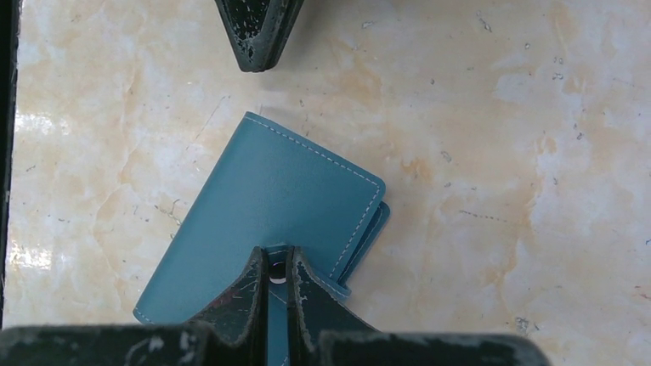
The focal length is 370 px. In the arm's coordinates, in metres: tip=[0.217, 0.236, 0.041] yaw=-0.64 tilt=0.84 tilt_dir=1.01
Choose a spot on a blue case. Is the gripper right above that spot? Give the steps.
Blue case: at (286, 195)
Spot straight below the gripper: (287, 246)
Gap right in the picture ≈ 0.001 m
Gap up in the picture ≈ 0.025 m
Picture right, in the arm's axes = (cos(yaw), sin(yaw)) = (cos(-0.64), sin(-0.64)) = (0.802, -0.597)
Picture up, in the arm's axes = (-sin(yaw), cos(yaw)) = (0.597, 0.802)
Move = gap right × picture right + gap up × picture up = 0.001 × (0.802, -0.597) + 0.025 × (0.597, 0.802) = (0.016, 0.019) m
Goal = tip + move = (0.217, 0.236) + (0.016, 0.019) = (0.233, 0.255) m
Length of the move = √(0.016² + 0.019²) = 0.025 m
Lined up (within 0.02 m)? 0.025 ≥ 0.02, so no
